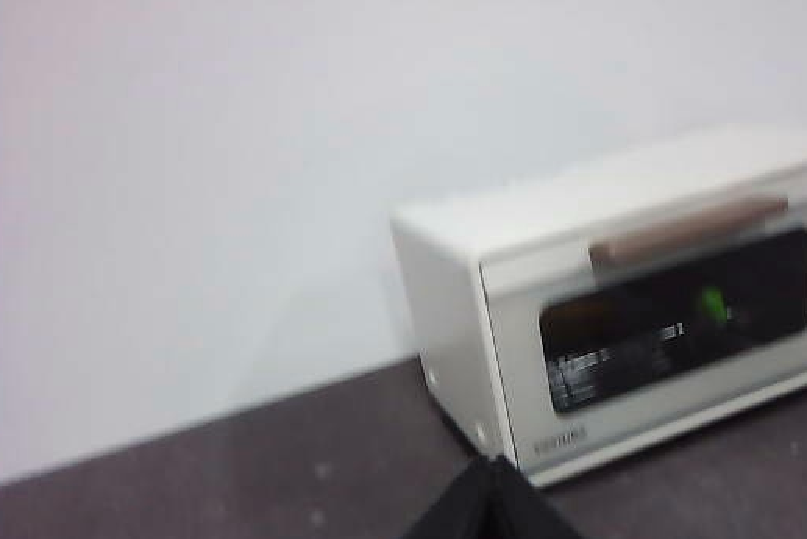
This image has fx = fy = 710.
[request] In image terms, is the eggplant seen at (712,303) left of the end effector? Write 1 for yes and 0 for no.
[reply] 0
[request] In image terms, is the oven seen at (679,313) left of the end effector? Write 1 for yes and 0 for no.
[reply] 0
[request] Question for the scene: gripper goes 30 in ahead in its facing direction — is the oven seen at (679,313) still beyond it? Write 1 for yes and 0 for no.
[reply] 0
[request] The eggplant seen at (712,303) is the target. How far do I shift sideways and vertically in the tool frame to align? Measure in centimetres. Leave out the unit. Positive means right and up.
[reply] 16.2, -8.8
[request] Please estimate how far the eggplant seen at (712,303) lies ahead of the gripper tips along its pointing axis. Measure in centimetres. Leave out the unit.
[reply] 39.0
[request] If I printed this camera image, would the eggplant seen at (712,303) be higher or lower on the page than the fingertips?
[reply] higher
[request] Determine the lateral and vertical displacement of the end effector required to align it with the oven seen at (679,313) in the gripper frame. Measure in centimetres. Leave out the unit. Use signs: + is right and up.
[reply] 13.6, -9.2
